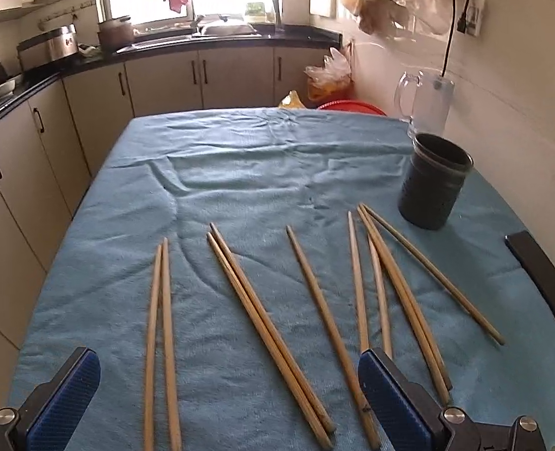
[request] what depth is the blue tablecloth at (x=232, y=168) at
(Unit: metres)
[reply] The blue tablecloth at (x=232, y=168) sits about 0.427 metres away.
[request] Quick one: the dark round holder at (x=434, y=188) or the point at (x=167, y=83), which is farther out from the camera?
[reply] The point at (x=167, y=83), by depth.
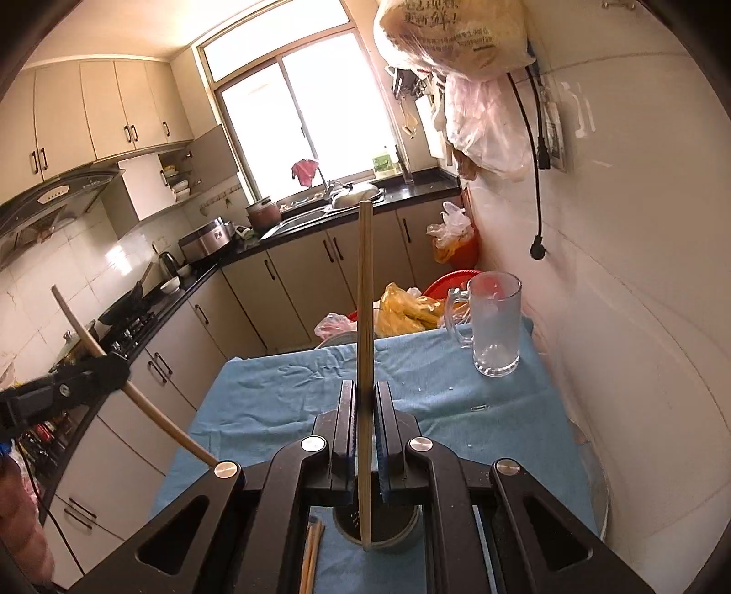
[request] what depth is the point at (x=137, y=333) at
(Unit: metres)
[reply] The point at (x=137, y=333) sits about 1.009 metres away.
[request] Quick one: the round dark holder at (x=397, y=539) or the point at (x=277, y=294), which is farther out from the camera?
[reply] The point at (x=277, y=294), by depth.
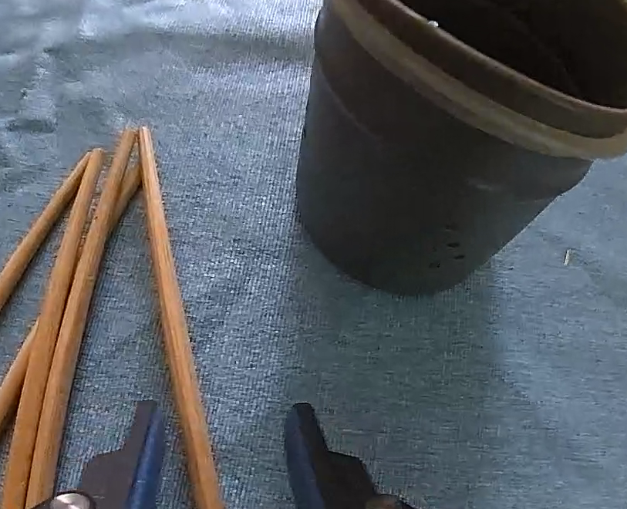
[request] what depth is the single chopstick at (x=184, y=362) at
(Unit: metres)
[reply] The single chopstick at (x=184, y=362) sits about 0.133 metres away.
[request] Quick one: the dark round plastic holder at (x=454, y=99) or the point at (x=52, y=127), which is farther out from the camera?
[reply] The point at (x=52, y=127), by depth.
